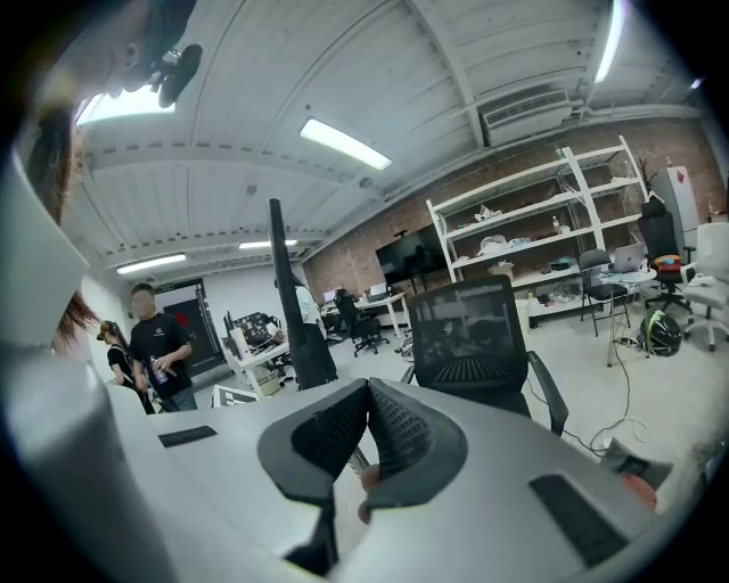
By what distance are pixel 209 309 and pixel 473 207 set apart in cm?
660.1

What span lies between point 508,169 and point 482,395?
3306mm

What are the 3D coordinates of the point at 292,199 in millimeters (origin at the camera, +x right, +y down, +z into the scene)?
(-1395, -1754, 2764)

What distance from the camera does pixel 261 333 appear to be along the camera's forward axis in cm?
159.9

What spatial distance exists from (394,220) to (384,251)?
804mm

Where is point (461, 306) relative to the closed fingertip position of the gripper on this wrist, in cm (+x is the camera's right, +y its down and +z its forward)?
(43.1, -0.2, 62.1)

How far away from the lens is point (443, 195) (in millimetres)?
2723

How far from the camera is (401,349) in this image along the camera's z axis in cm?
254.8

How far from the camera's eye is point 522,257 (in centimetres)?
209.6

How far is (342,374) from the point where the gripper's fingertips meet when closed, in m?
2.64

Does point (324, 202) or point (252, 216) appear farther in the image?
point (324, 202)

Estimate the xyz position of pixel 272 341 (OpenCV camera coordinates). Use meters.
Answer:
(-1.036, 0.491, 1.696)

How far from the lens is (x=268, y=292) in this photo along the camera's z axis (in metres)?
5.07

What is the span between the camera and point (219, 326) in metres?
3.94

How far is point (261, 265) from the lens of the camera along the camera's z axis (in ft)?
16.37

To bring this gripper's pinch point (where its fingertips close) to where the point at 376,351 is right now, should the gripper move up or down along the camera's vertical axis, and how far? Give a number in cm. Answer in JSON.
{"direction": "down", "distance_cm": 88.2}

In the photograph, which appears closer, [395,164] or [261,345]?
[261,345]

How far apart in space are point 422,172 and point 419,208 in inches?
30.88

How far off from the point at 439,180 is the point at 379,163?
1450 mm

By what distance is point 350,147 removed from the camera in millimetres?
1538

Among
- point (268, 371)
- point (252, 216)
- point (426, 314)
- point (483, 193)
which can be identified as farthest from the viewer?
point (252, 216)

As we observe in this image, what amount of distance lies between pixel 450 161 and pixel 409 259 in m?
2.04

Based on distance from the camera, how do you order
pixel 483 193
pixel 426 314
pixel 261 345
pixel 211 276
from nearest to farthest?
pixel 426 314 < pixel 261 345 < pixel 483 193 < pixel 211 276

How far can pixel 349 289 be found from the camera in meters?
4.63

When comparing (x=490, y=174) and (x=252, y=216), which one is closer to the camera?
(x=490, y=174)

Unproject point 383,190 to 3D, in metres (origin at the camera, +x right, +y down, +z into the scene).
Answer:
(0.315, -2.248, 3.348)

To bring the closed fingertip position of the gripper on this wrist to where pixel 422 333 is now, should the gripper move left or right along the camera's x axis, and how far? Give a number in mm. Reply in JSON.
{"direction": "right", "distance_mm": 267}
